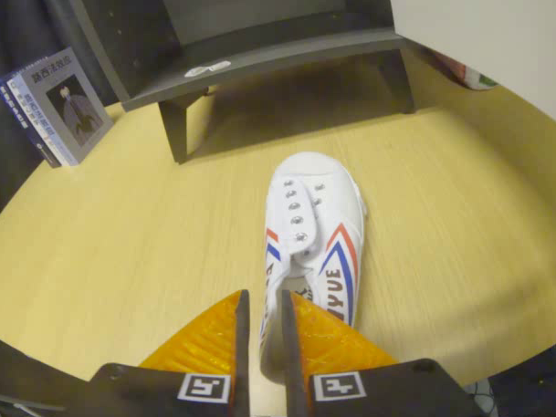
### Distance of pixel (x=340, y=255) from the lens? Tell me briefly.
Pixel (x=340, y=255) has a depth from the camera of 0.171 m.

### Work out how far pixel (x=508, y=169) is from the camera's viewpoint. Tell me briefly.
The estimated depth of pixel (x=508, y=169) from the camera is 0.229 m.

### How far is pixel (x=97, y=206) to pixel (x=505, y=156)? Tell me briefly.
A straight line from pixel (x=97, y=206) to pixel (x=505, y=156) would be 0.475 m long.

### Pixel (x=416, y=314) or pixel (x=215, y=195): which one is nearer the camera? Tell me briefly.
The nearer to the camera, of pixel (x=416, y=314) and pixel (x=215, y=195), is pixel (x=416, y=314).

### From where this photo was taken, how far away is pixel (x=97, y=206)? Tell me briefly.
Along the camera's viewing axis, pixel (x=97, y=206) is 0.329 m out.

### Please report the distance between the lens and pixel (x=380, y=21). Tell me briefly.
The depth of pixel (x=380, y=21) is 0.275 m.

